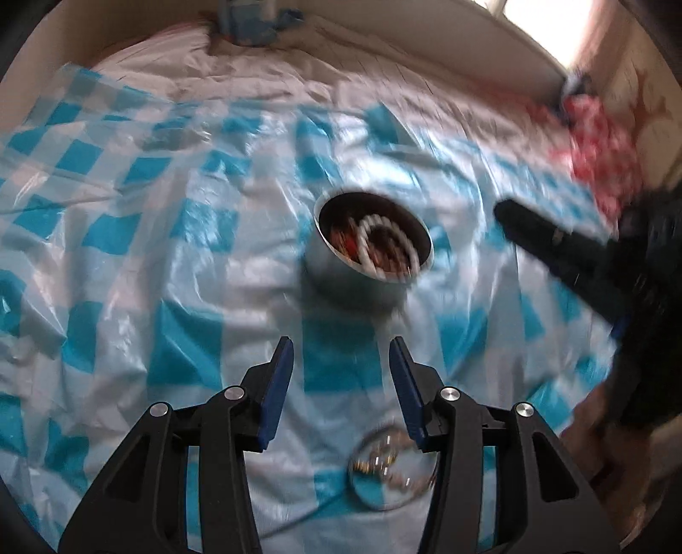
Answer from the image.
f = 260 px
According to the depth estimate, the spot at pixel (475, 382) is 7 inches from the camera.
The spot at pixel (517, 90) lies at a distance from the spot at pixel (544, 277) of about 45 inches.
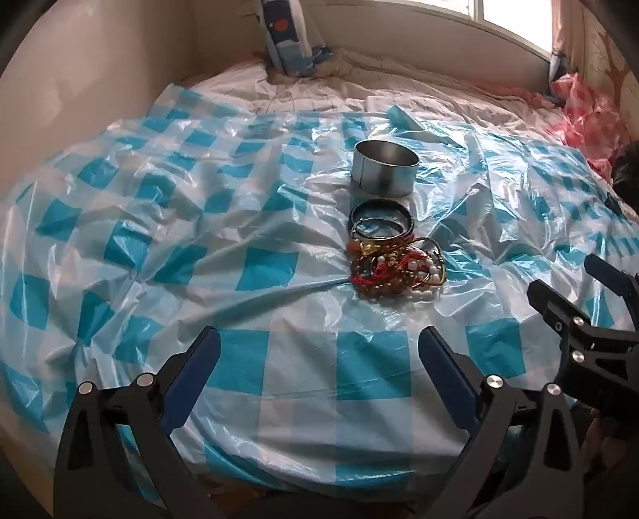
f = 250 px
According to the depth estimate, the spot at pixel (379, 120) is 22 inches from the camera.
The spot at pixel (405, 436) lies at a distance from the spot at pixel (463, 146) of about 24 inches.
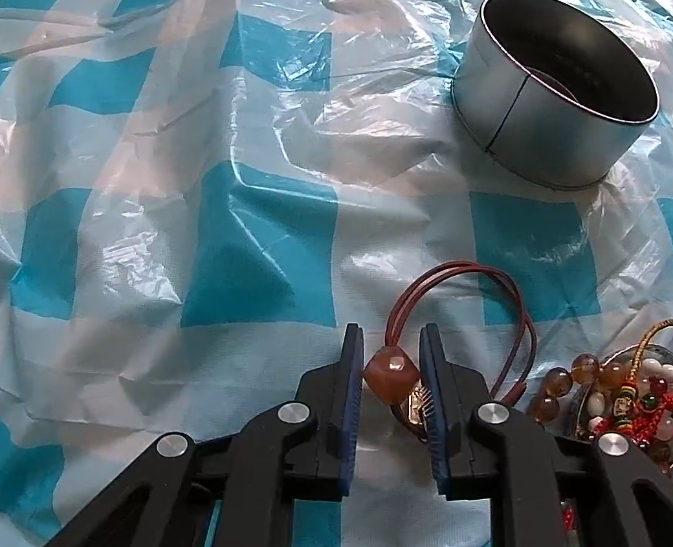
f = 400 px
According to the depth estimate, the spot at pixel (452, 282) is 6 inches from the camera.
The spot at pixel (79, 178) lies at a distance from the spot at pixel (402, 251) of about 5 inches.
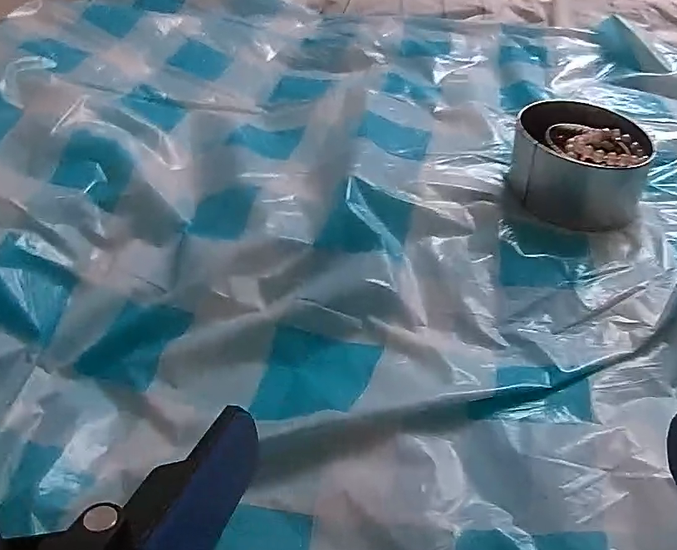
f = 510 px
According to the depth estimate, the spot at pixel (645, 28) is 21 inches from the camera.
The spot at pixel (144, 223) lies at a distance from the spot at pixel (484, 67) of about 15 inches.
